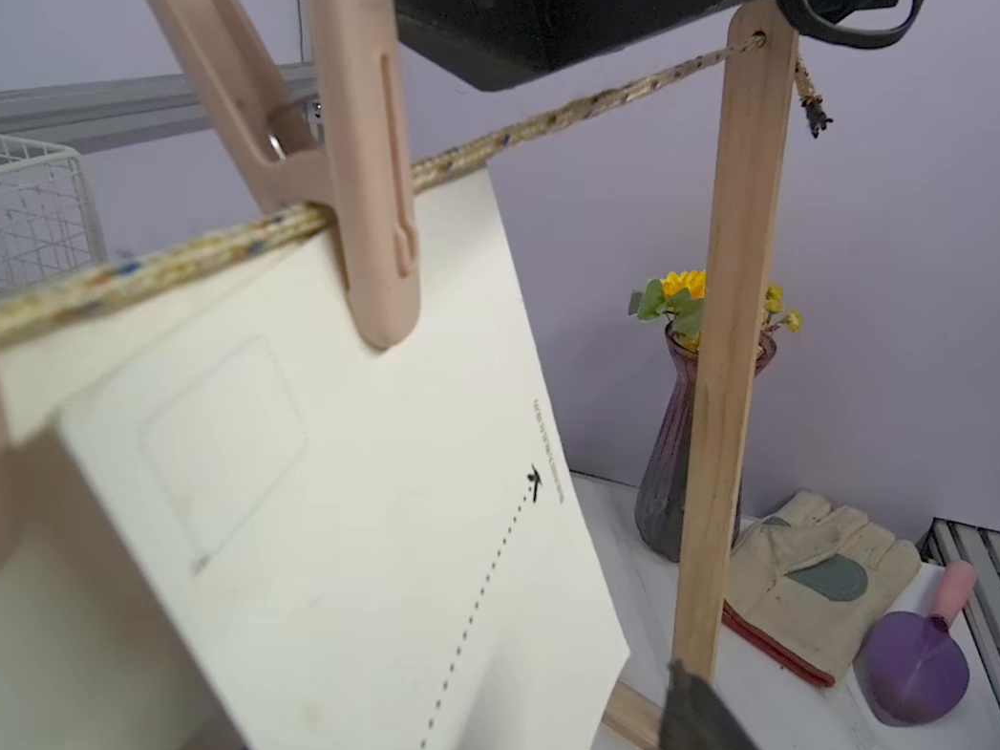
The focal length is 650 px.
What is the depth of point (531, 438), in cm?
15.1
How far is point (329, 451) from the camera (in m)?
0.09
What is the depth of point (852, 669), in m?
0.54
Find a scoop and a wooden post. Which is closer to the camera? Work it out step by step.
Scoop: pixel (915, 668), depth: about 52.1 cm
Wooden post: pixel (755, 90), depth: about 28.4 cm
Compare the depths: 28.4 < 52.1
Answer: wooden post
